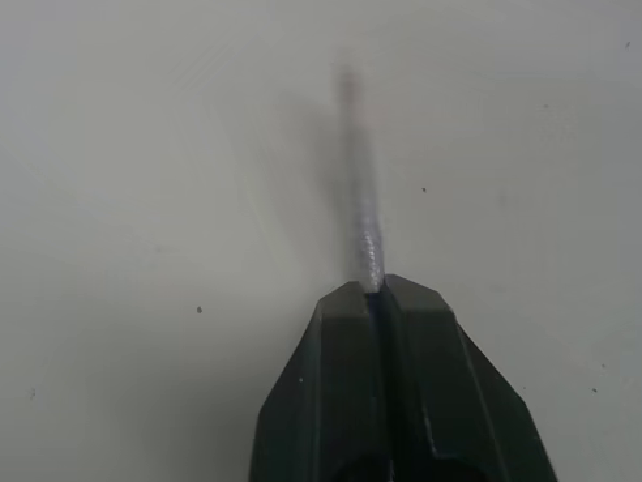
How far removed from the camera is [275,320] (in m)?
0.099

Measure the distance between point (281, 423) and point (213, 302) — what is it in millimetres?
42

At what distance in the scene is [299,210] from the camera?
108 millimetres

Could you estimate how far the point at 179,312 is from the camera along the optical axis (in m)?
0.100

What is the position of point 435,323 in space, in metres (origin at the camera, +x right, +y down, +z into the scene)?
(0.016, 0.012, 0.072)

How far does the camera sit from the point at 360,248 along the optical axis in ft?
0.335

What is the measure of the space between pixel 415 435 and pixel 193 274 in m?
0.058

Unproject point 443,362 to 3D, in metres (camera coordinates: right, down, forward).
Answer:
(0.016, 0.016, 0.067)

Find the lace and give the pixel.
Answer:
[363, 218]

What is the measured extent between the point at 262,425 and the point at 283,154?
63 millimetres

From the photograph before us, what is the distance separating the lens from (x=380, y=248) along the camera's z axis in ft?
0.336

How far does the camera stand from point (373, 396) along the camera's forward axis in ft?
0.206

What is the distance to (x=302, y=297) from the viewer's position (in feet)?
0.330

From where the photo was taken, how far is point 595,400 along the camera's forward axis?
0.093 m
